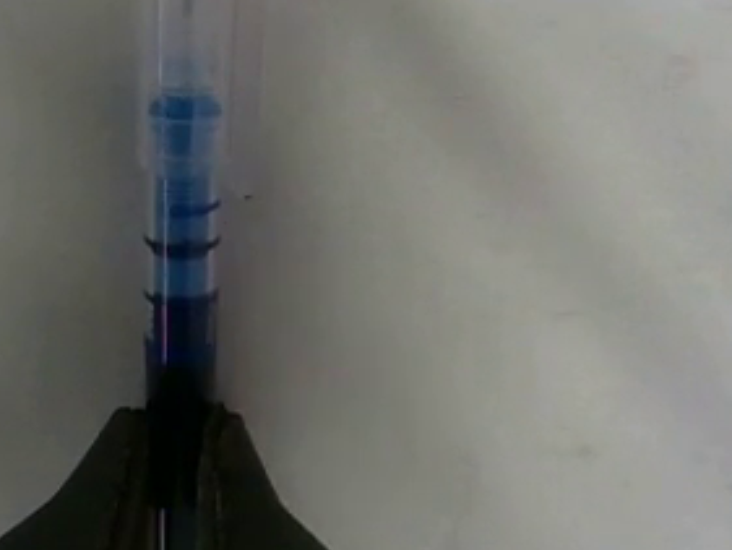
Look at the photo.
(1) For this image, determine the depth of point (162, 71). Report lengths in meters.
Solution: about 0.125 meters
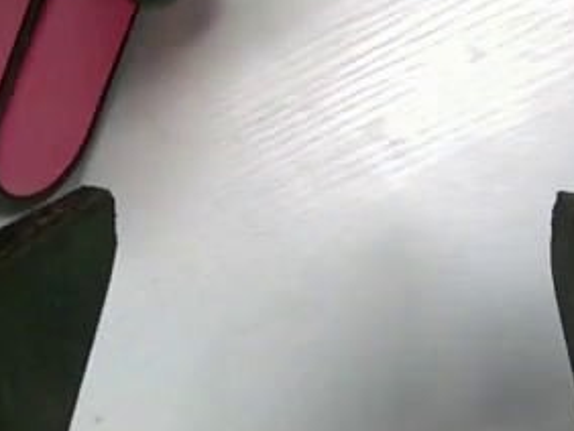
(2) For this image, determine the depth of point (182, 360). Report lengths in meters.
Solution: about 0.301 meters
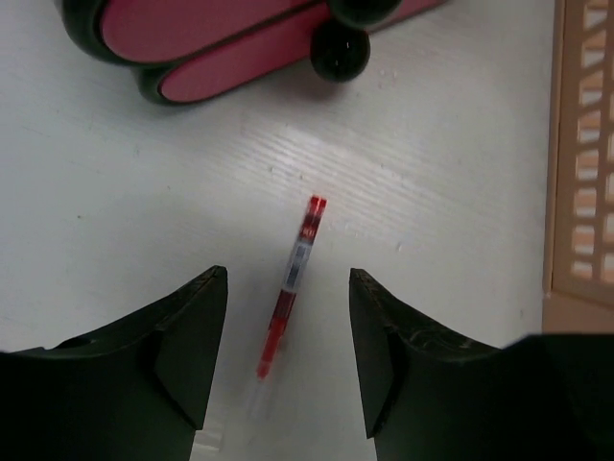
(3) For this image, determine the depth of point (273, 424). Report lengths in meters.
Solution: about 0.234 meters
